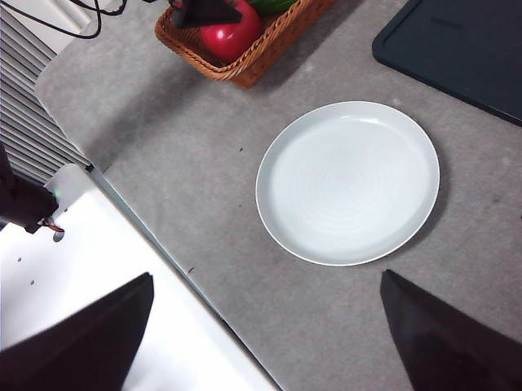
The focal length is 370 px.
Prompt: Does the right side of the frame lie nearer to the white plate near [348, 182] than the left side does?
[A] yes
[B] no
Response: A

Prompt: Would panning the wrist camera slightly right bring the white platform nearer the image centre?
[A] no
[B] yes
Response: A

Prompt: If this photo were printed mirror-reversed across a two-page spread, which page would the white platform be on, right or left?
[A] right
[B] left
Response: A

